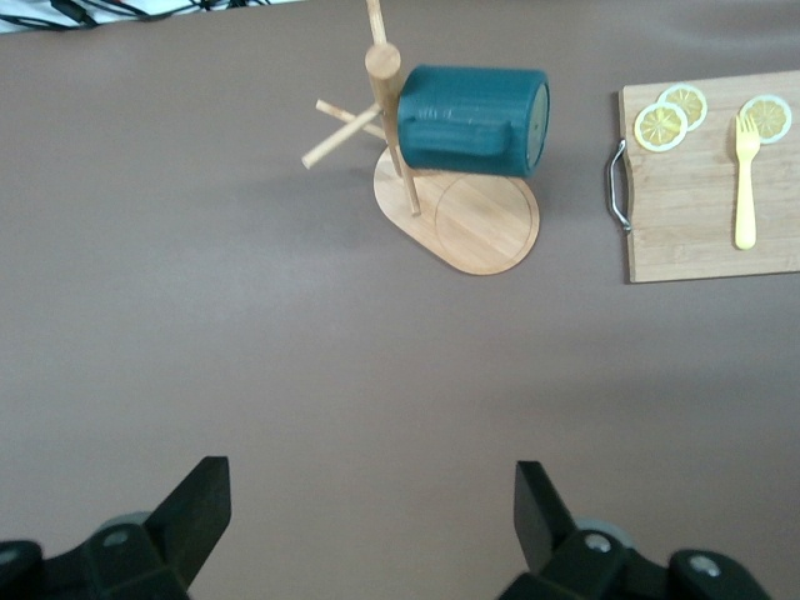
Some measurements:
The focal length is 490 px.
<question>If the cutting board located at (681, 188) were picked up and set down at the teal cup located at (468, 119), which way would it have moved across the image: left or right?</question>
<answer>Left.</answer>
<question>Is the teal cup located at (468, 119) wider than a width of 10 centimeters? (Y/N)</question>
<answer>N.</answer>
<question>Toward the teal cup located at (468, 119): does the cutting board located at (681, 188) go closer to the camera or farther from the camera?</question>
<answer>Closer.</answer>
